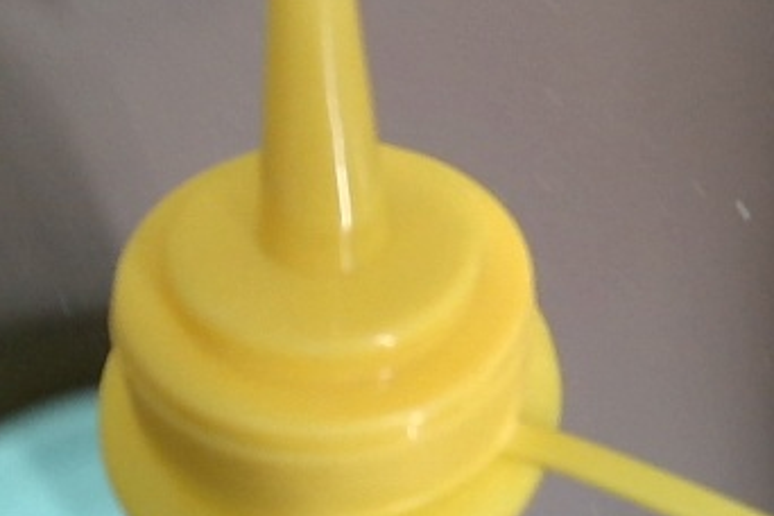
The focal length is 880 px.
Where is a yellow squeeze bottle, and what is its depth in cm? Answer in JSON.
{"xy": [333, 356], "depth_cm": 8.4}
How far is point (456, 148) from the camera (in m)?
0.33
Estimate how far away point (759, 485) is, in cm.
53.5
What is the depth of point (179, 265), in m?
0.09
